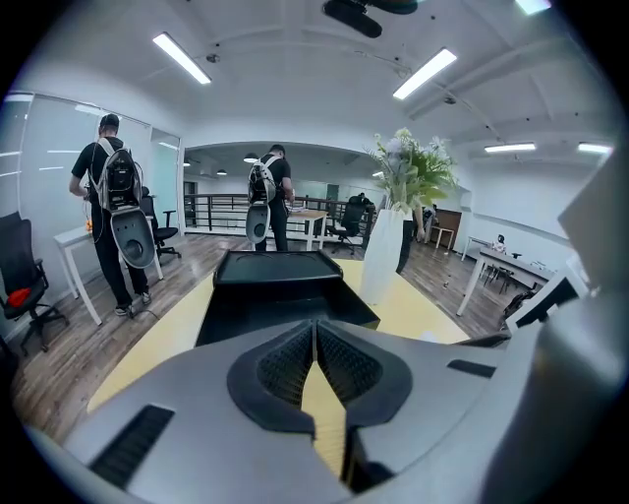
As far as I can tell, the point at (295, 177) is 14.4 feet from the camera.
Of the point at (444, 237) and the point at (253, 116), the camera is closer to the point at (253, 116).
Relative to the camera, the point at (344, 287) sits at a depth of 0.8 feet.
The camera sees the point at (383, 327) at a depth of 0.8 feet.
The depth of the point at (216, 143) is 8.0 feet.
The distance between the lens and the point at (210, 169) is 12.6 feet.
